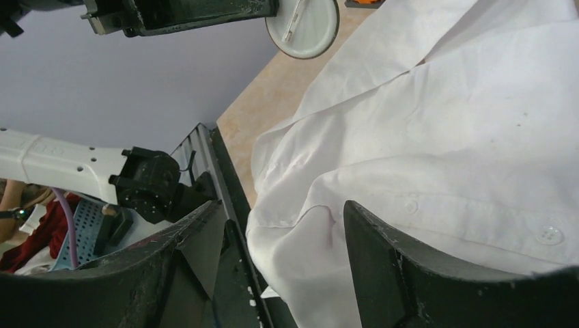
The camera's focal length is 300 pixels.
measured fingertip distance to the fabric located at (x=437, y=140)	20.3 cm
